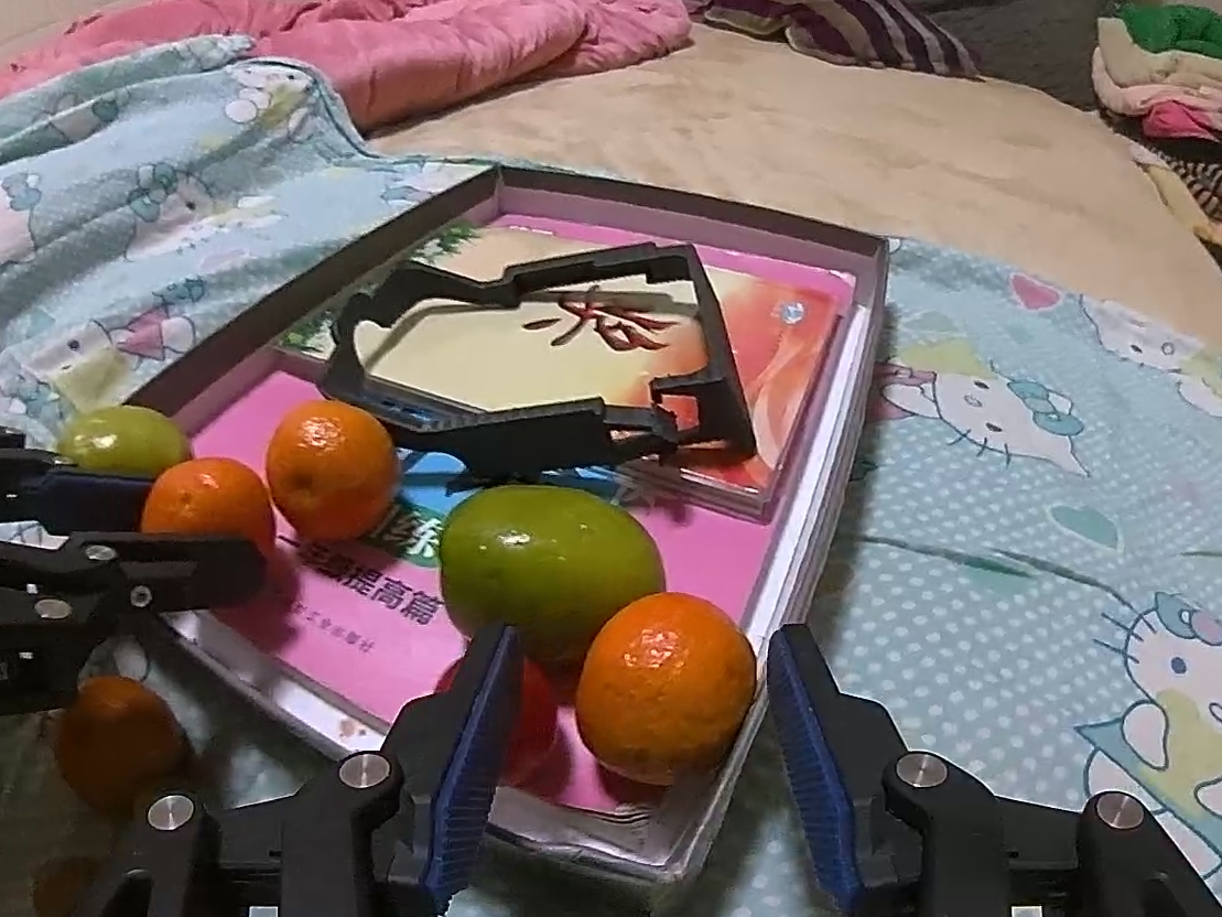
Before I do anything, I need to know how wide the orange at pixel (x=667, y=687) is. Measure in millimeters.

roughly 32 mm

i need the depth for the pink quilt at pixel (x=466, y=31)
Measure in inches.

roughly 25.5 in

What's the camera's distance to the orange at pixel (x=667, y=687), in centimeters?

roughly 11.7 cm

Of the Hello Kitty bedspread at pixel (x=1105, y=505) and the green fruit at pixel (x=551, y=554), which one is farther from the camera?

the Hello Kitty bedspread

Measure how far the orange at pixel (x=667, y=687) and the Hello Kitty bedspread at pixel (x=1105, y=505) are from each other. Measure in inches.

roughly 7.6 in

